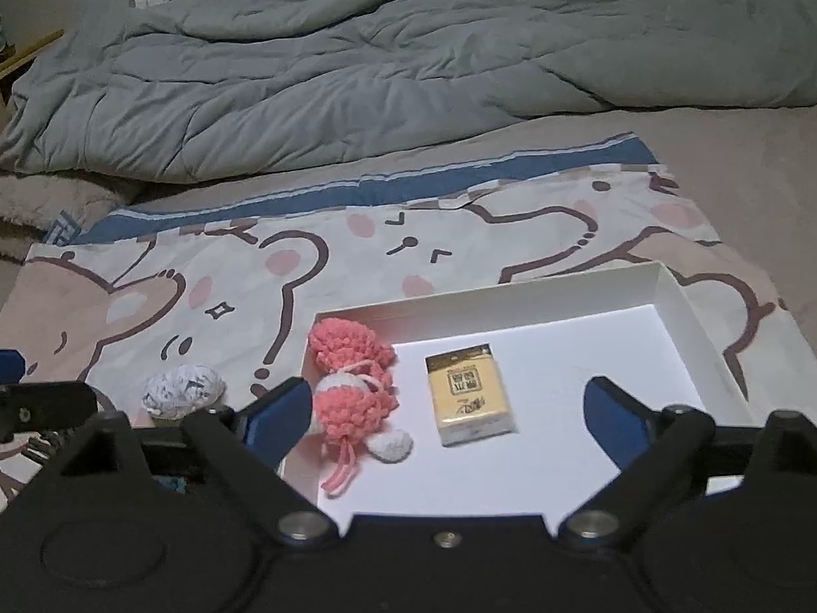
Viewing this photo the right way up, on which side of the white crumpled ball @ 183,387 does the small yellow packet @ 472,394 appear: right or left?
Answer: right
If the gripper were lined up over the white crumpled ball @ 183,387 but meant to reach the small yellow packet @ 472,394, which way should it shift in the image, left or right?
Answer: right
